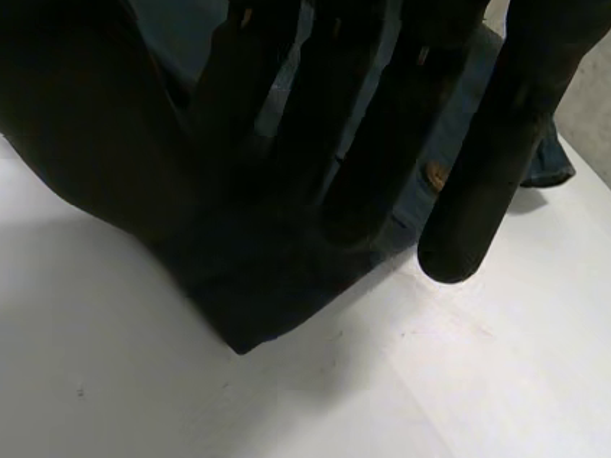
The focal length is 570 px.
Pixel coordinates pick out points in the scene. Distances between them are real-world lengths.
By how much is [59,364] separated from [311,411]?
68mm

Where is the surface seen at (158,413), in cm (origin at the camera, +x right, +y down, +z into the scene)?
(-3.4, 4.2, 12.6)

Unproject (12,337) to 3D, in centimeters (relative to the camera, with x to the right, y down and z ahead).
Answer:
(-6.3, 2.3, 11.8)

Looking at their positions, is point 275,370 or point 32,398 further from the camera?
point 275,370

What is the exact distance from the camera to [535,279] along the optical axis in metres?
0.310

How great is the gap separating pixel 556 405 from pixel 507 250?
0.098 metres

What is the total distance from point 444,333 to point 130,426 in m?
0.135

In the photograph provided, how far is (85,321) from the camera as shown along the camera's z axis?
131mm

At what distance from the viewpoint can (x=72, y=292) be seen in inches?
5.29

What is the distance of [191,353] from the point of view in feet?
0.470

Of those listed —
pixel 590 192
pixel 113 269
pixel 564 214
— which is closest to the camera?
pixel 113 269

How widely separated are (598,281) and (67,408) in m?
0.357

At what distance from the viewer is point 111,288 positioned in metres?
0.142

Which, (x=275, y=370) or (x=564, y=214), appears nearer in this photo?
(x=275, y=370)

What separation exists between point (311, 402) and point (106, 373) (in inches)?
2.30

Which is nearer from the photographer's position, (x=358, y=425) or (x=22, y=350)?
(x=22, y=350)

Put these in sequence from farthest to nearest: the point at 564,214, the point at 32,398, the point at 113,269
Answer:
the point at 564,214 → the point at 113,269 → the point at 32,398

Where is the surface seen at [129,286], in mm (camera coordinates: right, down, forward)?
(-46, 15, 145)

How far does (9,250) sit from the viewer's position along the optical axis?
131 millimetres

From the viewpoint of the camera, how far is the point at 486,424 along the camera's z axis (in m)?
0.199

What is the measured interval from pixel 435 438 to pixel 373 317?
4.5cm

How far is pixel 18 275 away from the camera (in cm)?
12.8

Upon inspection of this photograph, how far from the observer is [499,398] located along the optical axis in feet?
0.702
